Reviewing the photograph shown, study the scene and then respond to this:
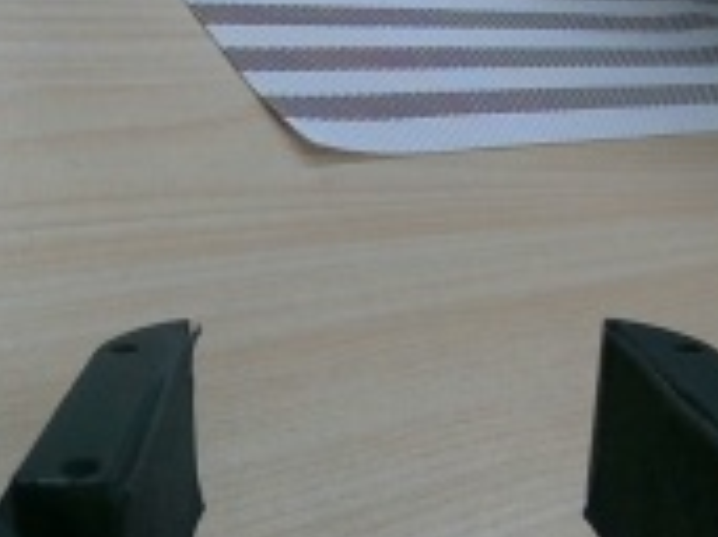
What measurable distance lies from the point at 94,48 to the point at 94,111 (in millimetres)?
27

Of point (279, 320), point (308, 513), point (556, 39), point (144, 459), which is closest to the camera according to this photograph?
point (144, 459)

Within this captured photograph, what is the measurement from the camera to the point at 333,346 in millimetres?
176

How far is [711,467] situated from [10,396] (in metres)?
0.109

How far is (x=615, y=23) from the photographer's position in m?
0.350

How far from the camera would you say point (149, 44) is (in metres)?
0.235

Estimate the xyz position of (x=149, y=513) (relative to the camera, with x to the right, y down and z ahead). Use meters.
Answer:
(-0.018, 0.021, 0.076)

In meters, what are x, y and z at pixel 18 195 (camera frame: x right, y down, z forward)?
(-0.067, -0.014, 0.179)

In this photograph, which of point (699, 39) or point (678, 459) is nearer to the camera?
point (678, 459)

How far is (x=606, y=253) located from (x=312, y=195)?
7.7 cm

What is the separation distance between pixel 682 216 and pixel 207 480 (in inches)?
6.66

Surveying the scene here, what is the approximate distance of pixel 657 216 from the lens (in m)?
0.254

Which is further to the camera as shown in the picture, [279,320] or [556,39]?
[556,39]

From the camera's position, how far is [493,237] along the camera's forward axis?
8.70 inches

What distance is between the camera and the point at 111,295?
6.58 inches

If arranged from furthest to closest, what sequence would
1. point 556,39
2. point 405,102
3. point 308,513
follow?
point 556,39, point 405,102, point 308,513

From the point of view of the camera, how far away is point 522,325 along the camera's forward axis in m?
0.200

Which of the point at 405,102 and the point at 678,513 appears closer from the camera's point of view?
the point at 678,513

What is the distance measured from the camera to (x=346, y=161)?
0.225 m

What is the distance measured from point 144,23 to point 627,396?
0.188 metres

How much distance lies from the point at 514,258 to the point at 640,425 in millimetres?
129

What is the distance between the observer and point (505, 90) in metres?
0.279

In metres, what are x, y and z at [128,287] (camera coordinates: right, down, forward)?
(-0.044, 0.004, 0.170)
